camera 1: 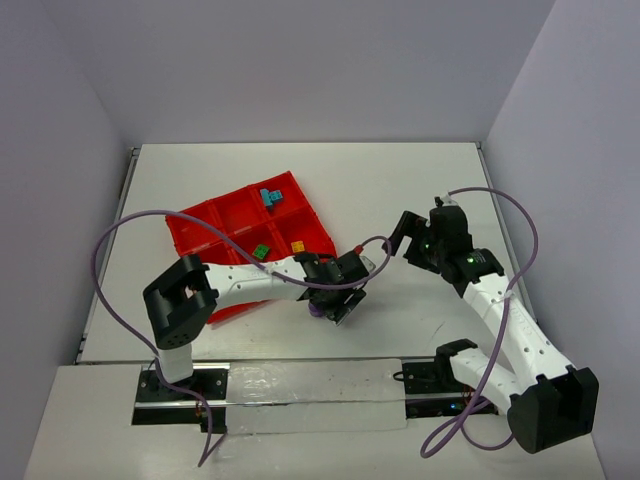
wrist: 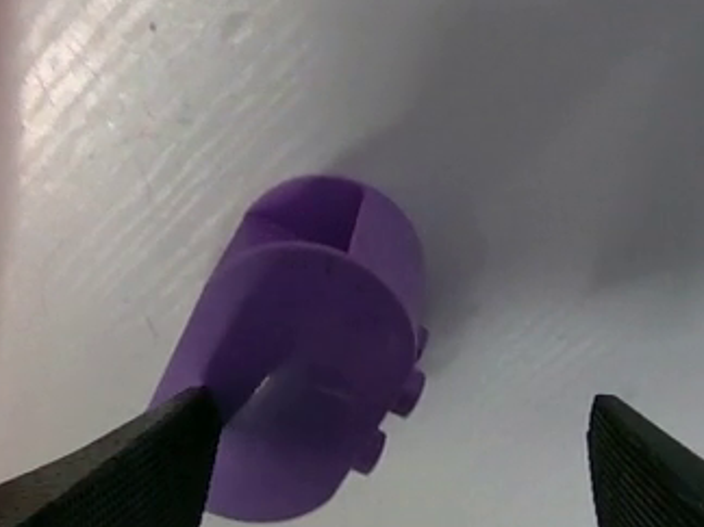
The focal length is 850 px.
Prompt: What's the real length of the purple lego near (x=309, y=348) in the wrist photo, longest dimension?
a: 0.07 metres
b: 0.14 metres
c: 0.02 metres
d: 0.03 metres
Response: a

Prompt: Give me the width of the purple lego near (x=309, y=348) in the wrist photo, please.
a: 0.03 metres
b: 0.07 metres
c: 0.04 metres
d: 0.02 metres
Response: c

